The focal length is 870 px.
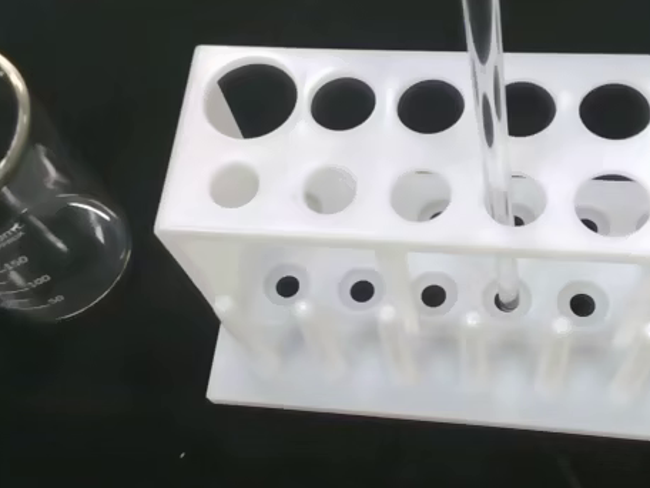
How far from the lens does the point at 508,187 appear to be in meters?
0.25

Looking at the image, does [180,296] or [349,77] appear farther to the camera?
[180,296]

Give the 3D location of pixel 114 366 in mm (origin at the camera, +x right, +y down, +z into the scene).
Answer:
(-83, 48, 350)

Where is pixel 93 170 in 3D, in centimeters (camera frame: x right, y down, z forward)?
(-9.3, -2.9, 35.9)

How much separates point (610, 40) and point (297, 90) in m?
0.17

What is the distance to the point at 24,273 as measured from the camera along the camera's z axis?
0.32 m

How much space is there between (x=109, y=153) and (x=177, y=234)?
0.454 ft

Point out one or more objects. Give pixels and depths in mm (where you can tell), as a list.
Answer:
- clear glass rod (483, 56)
- white rack (489, 234): 251 mm

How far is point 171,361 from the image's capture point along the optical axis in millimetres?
347

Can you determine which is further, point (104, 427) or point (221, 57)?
point (104, 427)

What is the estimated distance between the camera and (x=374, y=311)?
336mm

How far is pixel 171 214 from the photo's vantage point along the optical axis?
0.27 m

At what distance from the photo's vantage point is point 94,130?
402 mm

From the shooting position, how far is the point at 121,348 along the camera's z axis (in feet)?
1.16

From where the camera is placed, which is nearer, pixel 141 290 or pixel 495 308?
pixel 495 308

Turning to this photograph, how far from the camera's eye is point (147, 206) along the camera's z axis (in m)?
0.38

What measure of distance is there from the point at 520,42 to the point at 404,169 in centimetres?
15.2
